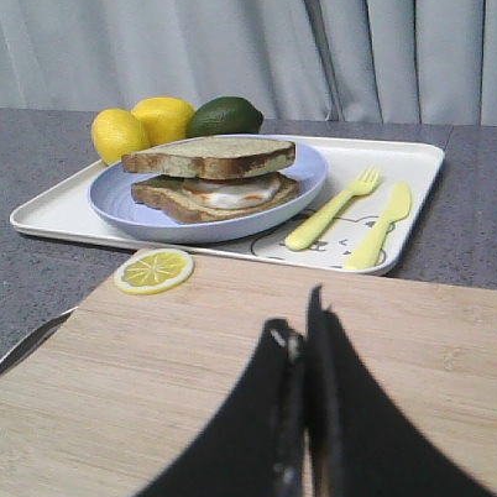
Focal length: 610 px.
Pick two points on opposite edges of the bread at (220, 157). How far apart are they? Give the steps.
Real span ≈ 16.2 cm
Opposite edges: (123, 157), (294, 157)
Span in the image = 294 − 123 = 171 px
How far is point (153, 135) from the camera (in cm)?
71.1
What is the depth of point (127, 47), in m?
0.869
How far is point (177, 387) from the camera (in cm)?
34.5
